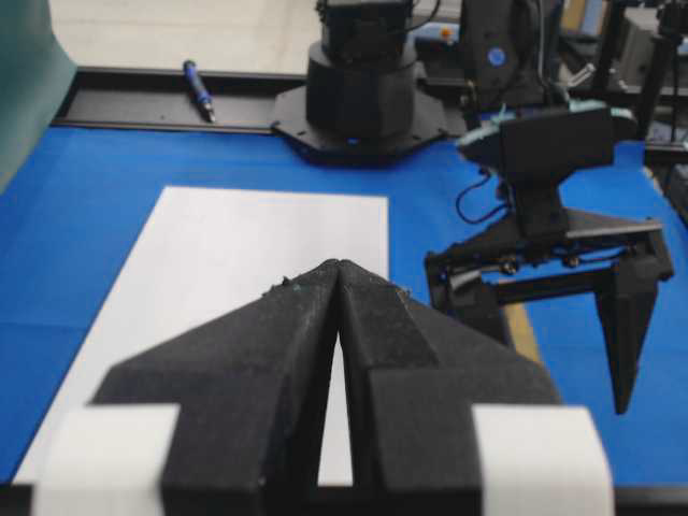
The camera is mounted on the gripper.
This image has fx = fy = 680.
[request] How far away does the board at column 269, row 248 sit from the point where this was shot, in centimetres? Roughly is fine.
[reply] 61 cm.
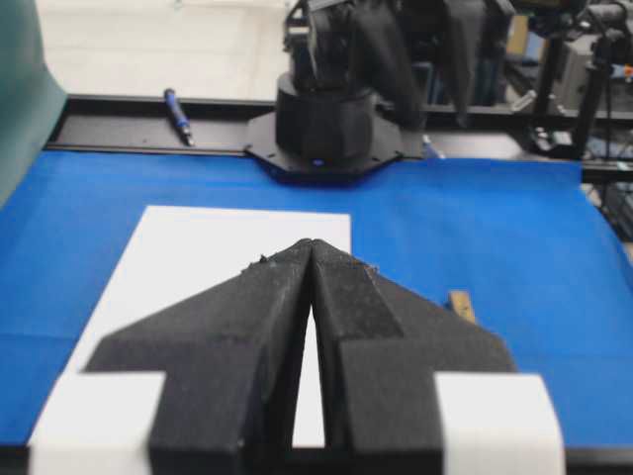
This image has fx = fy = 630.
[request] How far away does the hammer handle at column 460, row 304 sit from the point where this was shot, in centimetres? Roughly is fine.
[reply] 15 cm.
